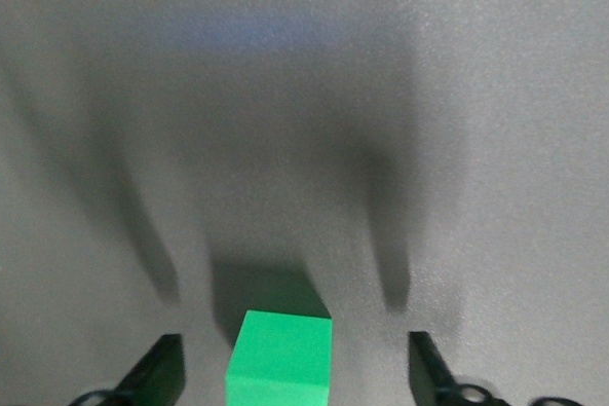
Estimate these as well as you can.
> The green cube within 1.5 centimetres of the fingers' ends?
No
